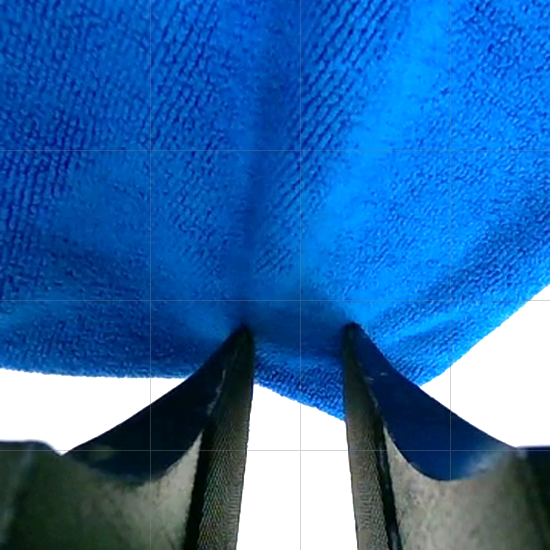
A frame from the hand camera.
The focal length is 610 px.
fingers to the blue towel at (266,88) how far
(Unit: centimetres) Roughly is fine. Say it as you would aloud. Seven centimetres.
